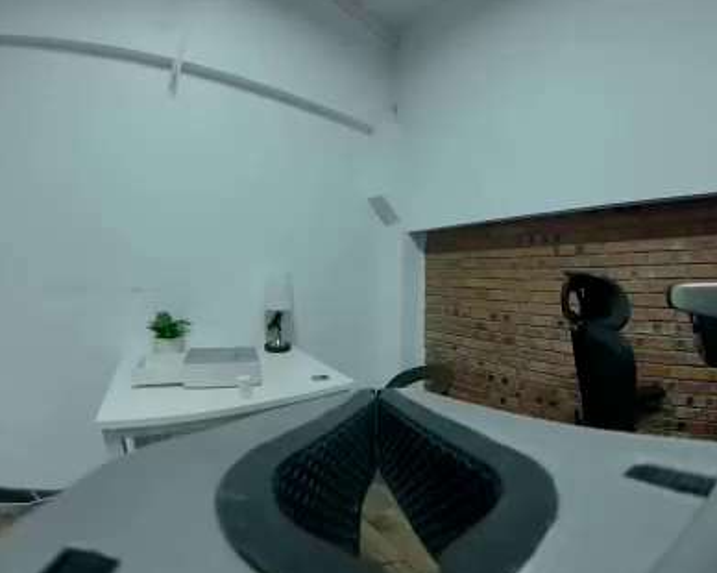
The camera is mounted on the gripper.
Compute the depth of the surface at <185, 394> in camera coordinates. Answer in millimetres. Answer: Looks like 798 millimetres.
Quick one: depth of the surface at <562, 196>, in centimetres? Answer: I'd say 102.6 centimetres.
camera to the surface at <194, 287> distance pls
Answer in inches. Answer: Maybe 46.6 inches.
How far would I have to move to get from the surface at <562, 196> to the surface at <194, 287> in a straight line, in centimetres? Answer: Roughly 171.1 centimetres.
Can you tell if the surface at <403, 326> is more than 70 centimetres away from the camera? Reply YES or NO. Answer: YES
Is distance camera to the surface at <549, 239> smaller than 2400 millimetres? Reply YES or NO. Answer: YES
